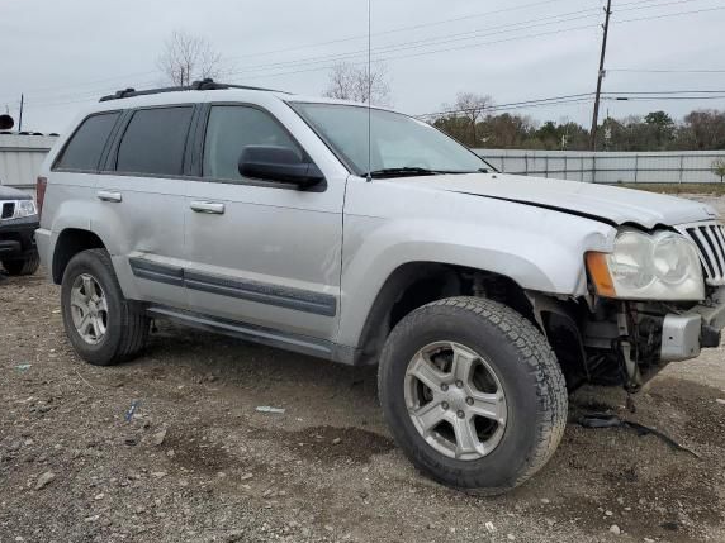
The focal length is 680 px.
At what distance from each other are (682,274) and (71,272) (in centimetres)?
401

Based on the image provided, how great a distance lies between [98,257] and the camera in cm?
475

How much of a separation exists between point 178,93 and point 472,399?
9.38ft

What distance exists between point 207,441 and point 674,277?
243 centimetres

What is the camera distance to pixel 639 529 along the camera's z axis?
2.79 m

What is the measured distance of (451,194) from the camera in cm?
311

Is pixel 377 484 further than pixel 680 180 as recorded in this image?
No

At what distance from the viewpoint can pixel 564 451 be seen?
11.4 feet

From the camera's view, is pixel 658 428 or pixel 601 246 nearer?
pixel 601 246

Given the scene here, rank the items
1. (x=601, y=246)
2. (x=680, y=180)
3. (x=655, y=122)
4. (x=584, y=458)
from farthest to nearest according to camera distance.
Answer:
(x=655, y=122) → (x=680, y=180) → (x=584, y=458) → (x=601, y=246)

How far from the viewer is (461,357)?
296 centimetres

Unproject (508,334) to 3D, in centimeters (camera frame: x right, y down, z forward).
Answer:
(61, 26, 282)

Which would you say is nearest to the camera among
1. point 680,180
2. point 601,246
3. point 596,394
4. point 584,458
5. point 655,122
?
point 601,246

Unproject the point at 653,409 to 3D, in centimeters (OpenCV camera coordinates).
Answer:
(173, 82, 405)

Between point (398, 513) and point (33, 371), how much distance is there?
3093mm

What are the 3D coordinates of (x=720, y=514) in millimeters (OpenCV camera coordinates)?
(1530, 1040, 2907)

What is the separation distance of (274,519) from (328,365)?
80.7 inches

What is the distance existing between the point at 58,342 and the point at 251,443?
2.70 m

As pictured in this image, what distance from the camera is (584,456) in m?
3.43

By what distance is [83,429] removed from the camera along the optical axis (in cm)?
376

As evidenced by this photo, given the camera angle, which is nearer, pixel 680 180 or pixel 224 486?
pixel 224 486

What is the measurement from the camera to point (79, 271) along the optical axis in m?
4.87

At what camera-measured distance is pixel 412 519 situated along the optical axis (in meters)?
2.85
